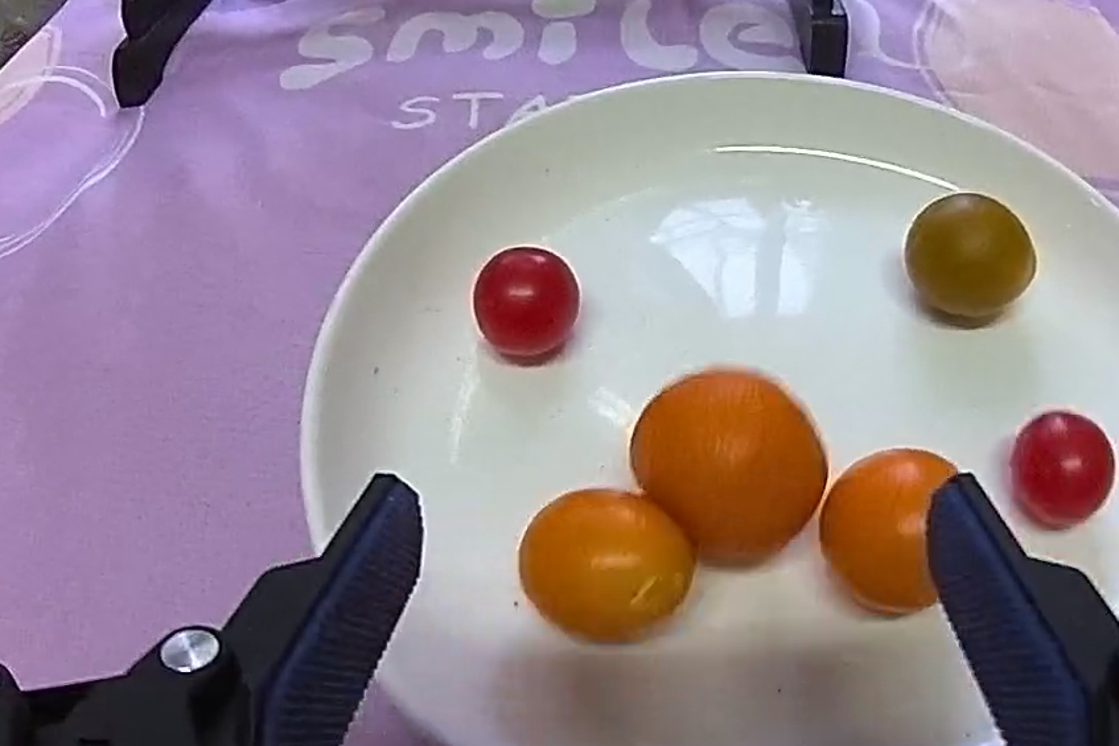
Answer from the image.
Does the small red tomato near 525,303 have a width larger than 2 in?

Nope

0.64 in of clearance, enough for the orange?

Nope

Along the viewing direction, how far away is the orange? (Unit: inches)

6.7

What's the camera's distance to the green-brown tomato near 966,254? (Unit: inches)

9.0

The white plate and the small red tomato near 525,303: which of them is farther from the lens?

small red tomato

